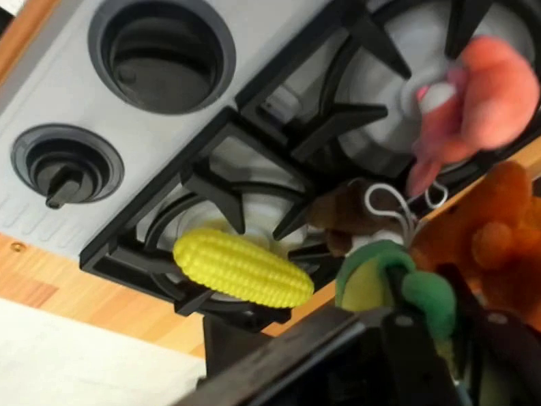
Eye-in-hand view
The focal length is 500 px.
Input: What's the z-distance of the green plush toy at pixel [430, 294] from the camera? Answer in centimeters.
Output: About 14.0 cm.
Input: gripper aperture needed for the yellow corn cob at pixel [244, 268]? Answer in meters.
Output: Best guess: 0.034 m.
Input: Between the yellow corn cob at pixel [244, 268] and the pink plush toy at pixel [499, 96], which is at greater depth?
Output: The yellow corn cob is the more distant one.
